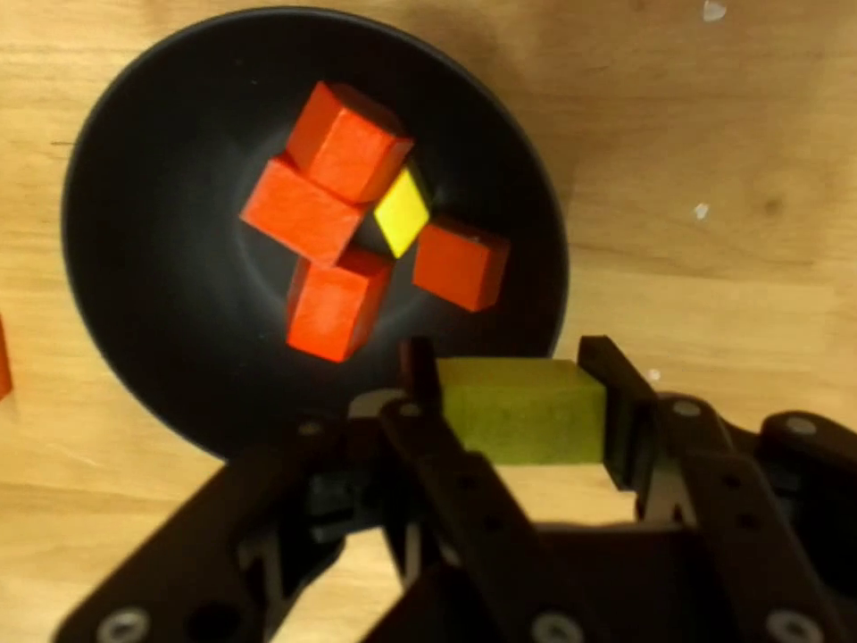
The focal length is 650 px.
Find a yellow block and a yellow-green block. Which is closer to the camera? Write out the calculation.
Yellow block: pixel (403, 214), depth: about 24.0 cm
Yellow-green block: pixel (522, 414), depth: about 14.7 cm
Comparison: 14.7 < 24.0
Closer to the camera: yellow-green block
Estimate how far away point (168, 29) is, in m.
0.25
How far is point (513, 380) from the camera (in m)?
0.15
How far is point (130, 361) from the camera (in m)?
0.25
